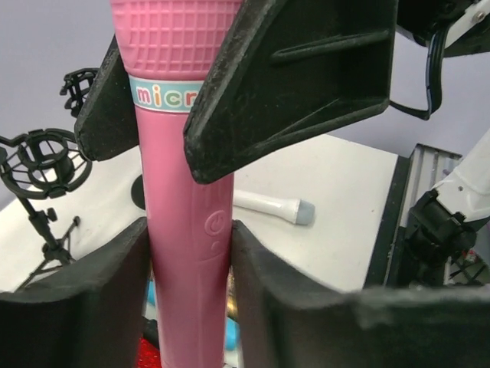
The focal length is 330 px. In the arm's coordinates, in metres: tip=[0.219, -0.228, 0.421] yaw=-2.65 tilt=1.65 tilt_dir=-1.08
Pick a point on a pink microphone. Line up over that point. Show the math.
Pink microphone: at (171, 31)
Spot straight below the gripper: (190, 225)
Error right in the image ≈ 0.000 m
Error up in the image ≈ -0.006 m, ignoring height (the point only appears above the landing spot because of the viewpoint)
Image right, in the arm's axes = (cos(yaw), sin(yaw)) = (cos(-2.65), sin(-2.65)) = (-0.882, -0.472)
Image up, in the arm's axes = (-sin(yaw), cos(yaw)) = (0.472, -0.882)
Move = error right · image right + error up · image up = 0.000 · (-0.882, -0.472) + (-0.006) · (0.472, -0.882) = (-0.003, 0.005) m
Target = tip + move = (0.219, -0.228) + (-0.003, 0.005) = (0.216, -0.223) m
Distance to move = √((-0.003)² + 0.005²) = 0.006 m
Already lined up (within 0.02 m)? 0.006 < 0.02, so yes
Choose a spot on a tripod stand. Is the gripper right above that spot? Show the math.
Tripod stand: at (40, 172)
Spot straight below the gripper: (190, 225)
Error right in the image ≈ -0.174 m
Error up in the image ≈ 0.166 m
Image right, in the arm's axes = (cos(yaw), sin(yaw)) = (cos(-2.65), sin(-2.65)) = (-0.882, -0.472)
Image up, in the arm's axes = (-sin(yaw), cos(yaw)) = (0.472, -0.882)
Move = error right · image right + error up · image up = -0.174 · (-0.882, -0.472) + 0.166 · (0.472, -0.882) = (0.232, -0.064) m
Target = tip + move = (0.219, -0.228) + (0.232, -0.064) = (0.451, -0.292) m
Distance to move = √(0.232² + (-0.064)²) = 0.241 m
Lined up (within 0.02 m)? 0.241 ≥ 0.02, so no
